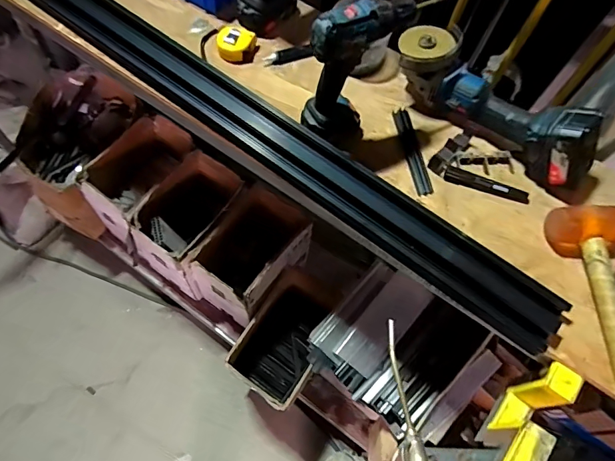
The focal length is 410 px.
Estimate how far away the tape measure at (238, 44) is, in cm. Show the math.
Edge pixels: (216, 45), (257, 45)
True size ≈ 7.9 cm
Size in the image = 257 - 216 = 41 px
Distance from the camera = focal length * true size / size in the image = 410 * 7.9 / 41 = 79.0 cm
